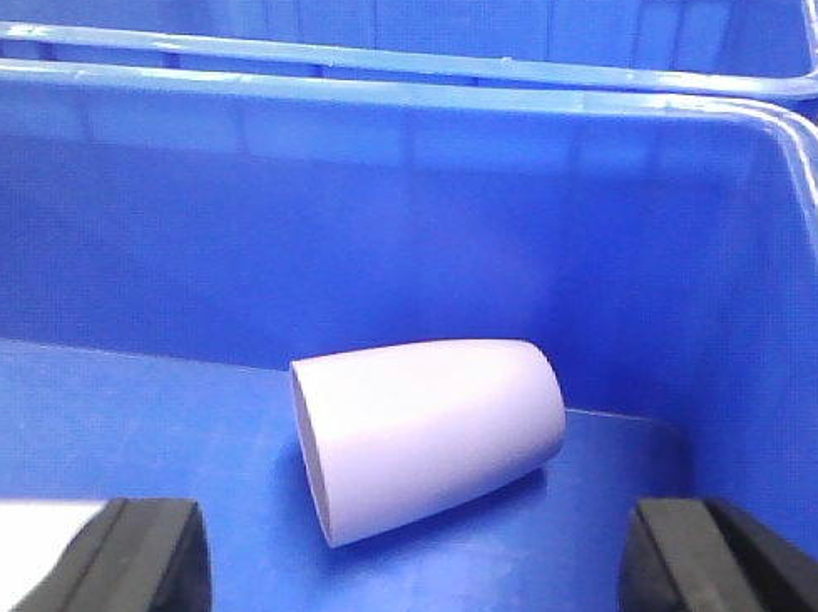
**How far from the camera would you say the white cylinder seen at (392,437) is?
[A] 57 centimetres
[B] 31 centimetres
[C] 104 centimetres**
B

